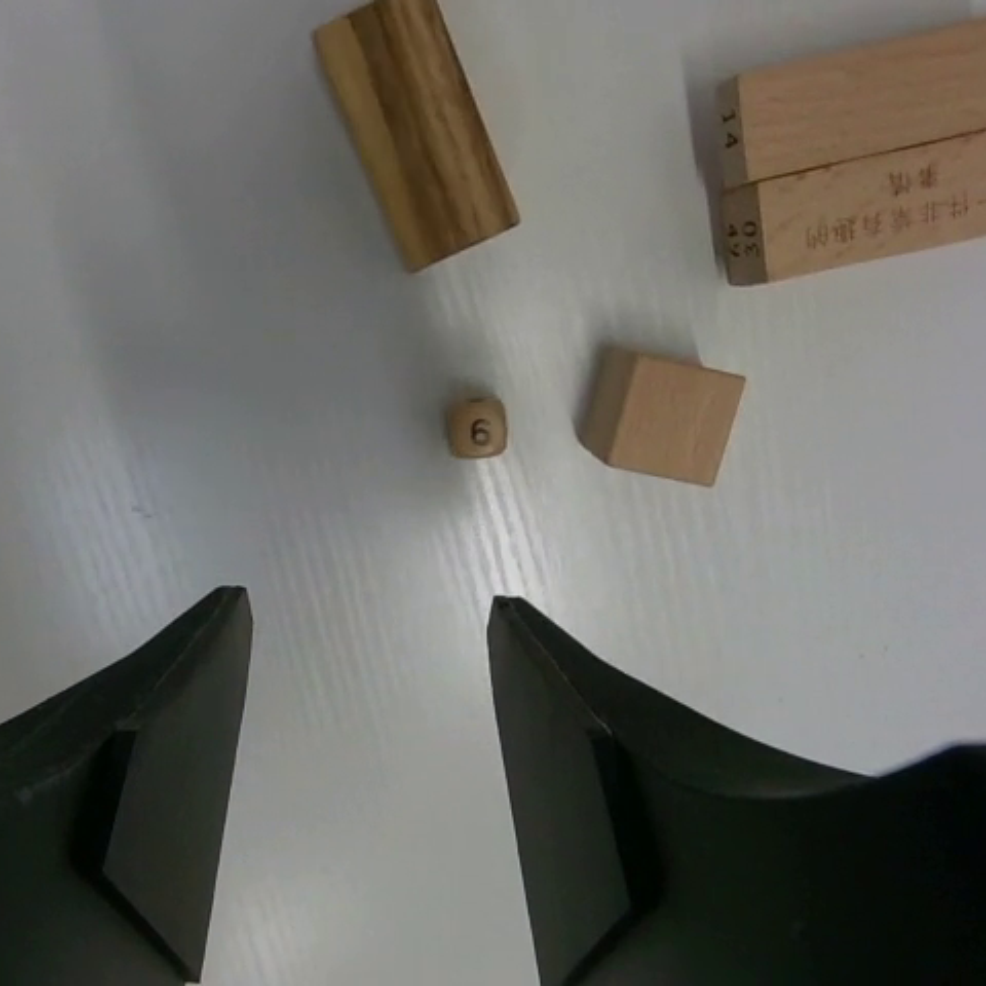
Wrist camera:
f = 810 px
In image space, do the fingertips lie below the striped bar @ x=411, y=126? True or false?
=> True.
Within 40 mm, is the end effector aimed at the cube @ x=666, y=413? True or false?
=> false
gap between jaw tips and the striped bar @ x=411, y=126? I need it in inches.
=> I'd put it at 5 in.
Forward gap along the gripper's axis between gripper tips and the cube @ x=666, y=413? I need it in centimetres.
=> Around 7 cm forward.
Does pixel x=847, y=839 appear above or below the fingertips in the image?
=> In the image, pixel x=847, y=839 is below the fingertips.
